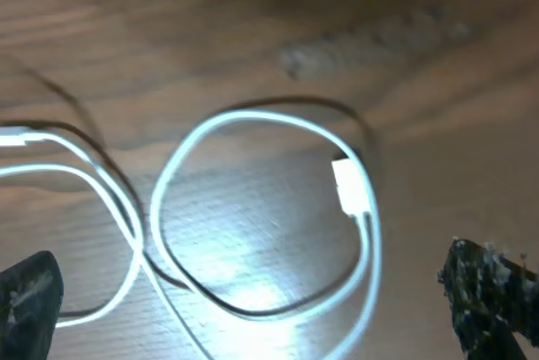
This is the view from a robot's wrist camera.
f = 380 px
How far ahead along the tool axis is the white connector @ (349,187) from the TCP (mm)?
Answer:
Still 89 mm.
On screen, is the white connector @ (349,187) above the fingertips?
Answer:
Yes.
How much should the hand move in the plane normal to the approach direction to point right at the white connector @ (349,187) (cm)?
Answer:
Move the gripper 5.1 cm right and 2.1 cm down.
